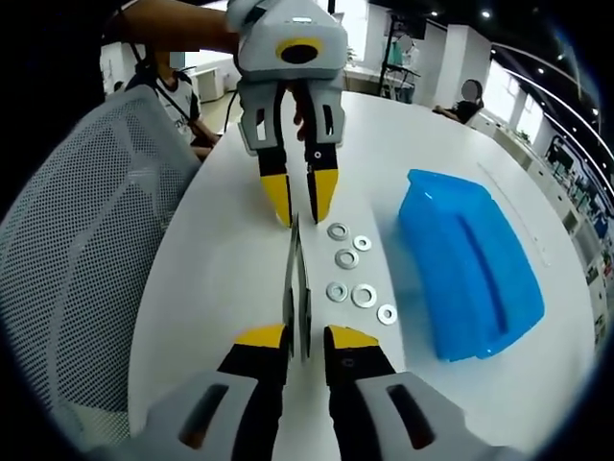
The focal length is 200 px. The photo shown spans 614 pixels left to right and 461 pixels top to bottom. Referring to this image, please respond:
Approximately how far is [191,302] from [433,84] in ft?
16.151

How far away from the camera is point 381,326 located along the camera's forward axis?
130 millimetres

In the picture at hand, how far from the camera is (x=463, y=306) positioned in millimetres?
94

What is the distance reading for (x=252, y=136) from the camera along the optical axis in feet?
0.458

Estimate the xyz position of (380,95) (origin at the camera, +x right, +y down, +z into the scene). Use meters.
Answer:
(0.767, -1.502, 1.721)

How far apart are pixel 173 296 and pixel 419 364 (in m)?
0.195

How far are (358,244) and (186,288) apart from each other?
0.148m

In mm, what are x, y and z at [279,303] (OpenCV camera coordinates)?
(-21, 48, 137)

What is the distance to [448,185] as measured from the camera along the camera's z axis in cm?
17.3

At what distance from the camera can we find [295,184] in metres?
0.221

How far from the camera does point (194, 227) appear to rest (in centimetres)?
17.5

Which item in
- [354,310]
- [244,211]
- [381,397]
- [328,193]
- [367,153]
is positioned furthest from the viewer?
[367,153]

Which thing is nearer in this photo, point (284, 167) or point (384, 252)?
point (284, 167)

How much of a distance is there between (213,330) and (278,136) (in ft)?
0.497

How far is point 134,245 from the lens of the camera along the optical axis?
0.157 m

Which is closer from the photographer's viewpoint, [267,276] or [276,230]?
[267,276]

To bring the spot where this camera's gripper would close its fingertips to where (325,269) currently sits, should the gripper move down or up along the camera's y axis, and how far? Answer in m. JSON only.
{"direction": "up", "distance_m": 0.035}

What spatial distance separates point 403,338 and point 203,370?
5.57 inches

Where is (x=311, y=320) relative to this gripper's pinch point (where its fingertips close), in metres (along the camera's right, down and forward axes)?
(-0.003, -0.003, 0.006)

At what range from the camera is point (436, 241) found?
132mm

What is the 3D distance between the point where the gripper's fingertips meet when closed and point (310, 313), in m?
0.012

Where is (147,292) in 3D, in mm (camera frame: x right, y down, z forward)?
(-138, 49, 128)

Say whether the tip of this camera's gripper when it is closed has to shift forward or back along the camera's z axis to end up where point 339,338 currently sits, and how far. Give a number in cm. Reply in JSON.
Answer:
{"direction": "back", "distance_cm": 3.7}

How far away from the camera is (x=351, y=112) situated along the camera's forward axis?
41.9 cm

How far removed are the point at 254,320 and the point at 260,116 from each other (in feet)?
0.501

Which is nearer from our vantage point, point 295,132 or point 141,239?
point 141,239

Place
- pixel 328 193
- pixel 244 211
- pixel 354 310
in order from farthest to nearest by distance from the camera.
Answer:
pixel 244 211
pixel 328 193
pixel 354 310
